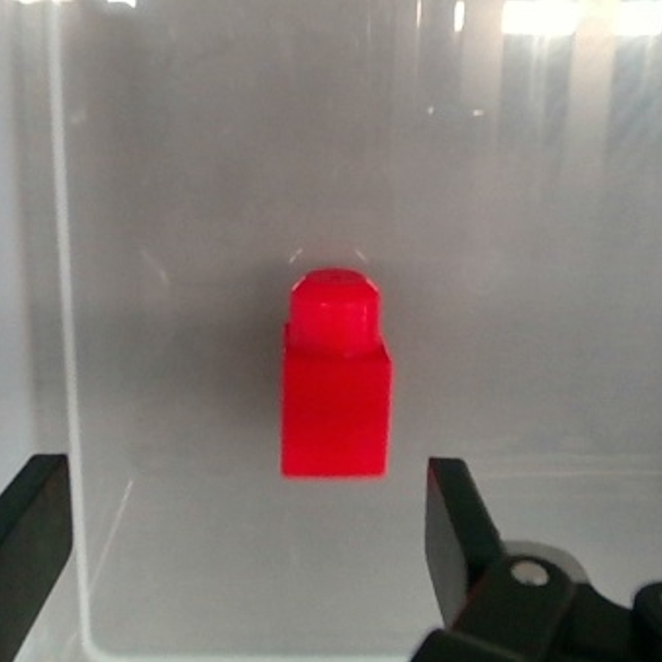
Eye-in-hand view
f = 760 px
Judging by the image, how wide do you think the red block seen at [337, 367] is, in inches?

Approximately 1.2 in.

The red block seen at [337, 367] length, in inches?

2.4 in.

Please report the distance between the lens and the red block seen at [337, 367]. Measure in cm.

Roughly 21.5 cm.

